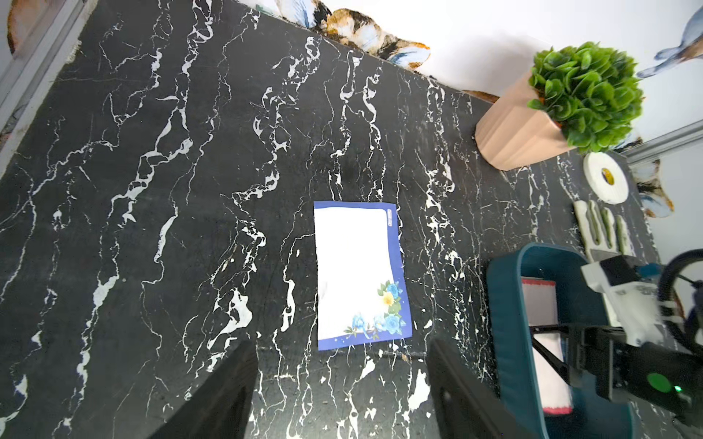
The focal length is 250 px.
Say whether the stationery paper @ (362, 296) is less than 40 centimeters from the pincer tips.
yes
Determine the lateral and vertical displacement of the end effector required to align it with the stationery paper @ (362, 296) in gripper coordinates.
right 2.3 centimeters, then down 13.2 centimeters
